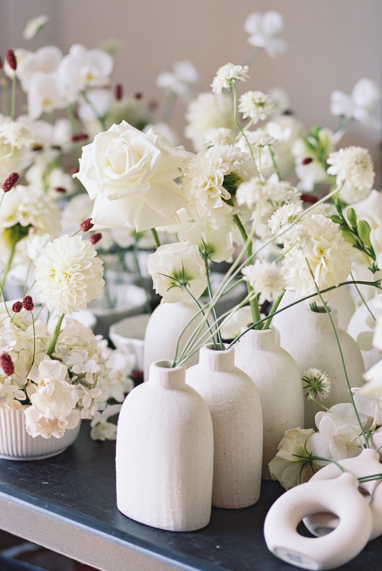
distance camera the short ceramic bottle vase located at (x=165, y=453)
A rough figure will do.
82 cm

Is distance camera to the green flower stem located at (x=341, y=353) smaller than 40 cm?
no

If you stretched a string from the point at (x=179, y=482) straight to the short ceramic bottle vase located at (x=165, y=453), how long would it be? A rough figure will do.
3 cm

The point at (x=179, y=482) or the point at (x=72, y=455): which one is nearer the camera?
the point at (x=179, y=482)

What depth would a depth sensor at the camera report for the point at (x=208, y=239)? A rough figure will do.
92 cm

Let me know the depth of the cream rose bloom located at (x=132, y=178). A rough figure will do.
84 cm

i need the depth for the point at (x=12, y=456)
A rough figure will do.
97 cm

